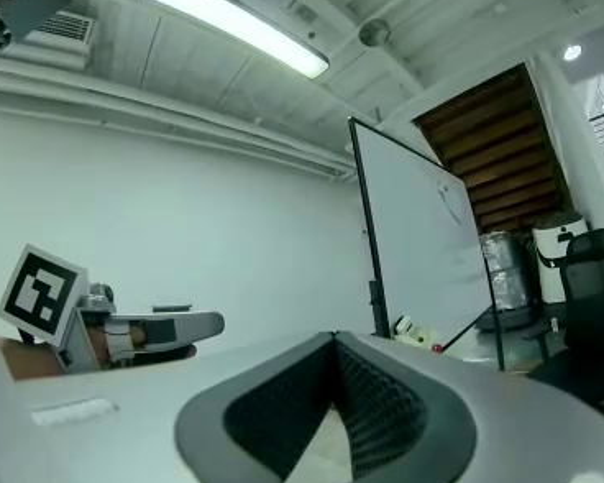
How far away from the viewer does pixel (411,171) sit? 38.1in.
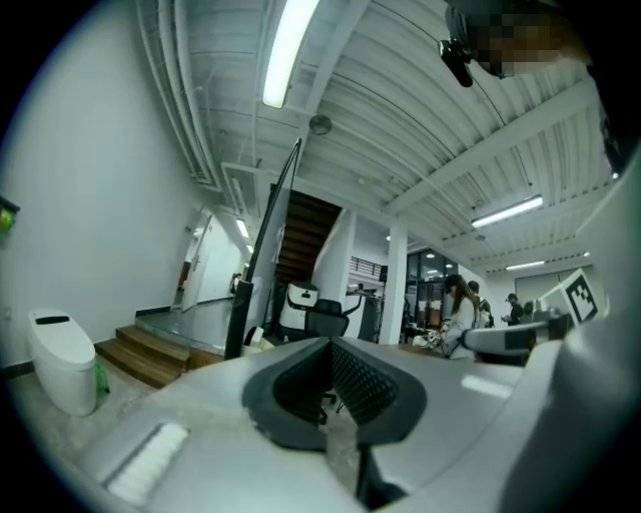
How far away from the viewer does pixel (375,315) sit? 96.4in.
